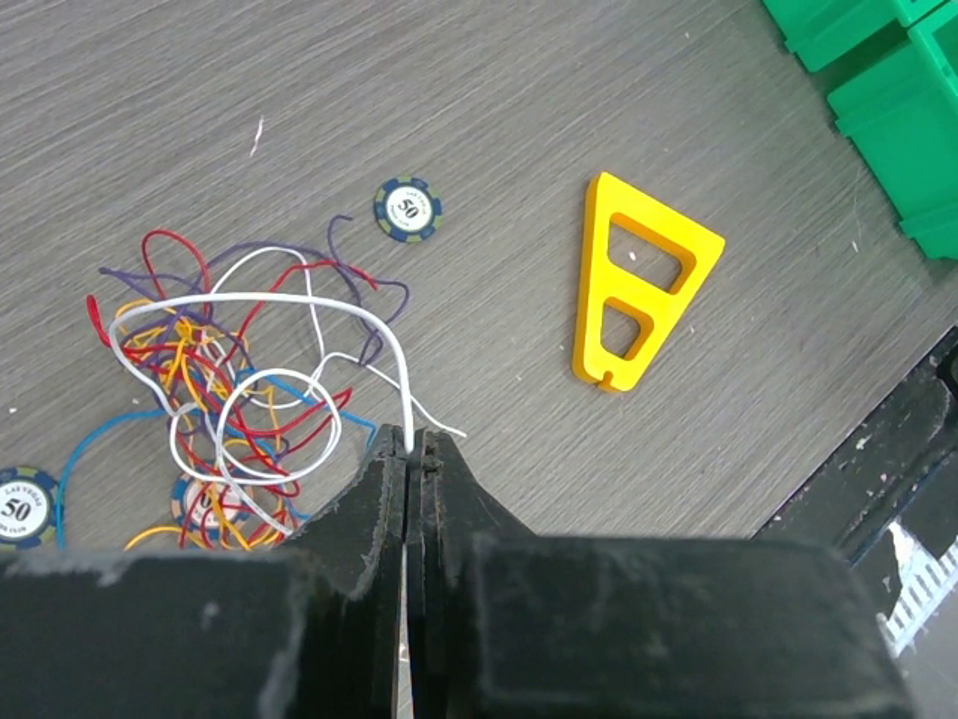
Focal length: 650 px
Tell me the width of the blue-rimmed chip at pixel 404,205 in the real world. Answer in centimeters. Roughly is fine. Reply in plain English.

I'd estimate 4 cm.

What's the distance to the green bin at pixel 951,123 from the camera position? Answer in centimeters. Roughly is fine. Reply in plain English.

Roughly 41 cm.

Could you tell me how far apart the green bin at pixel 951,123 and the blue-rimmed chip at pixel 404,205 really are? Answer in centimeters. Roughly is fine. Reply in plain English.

My estimate is 36 cm.

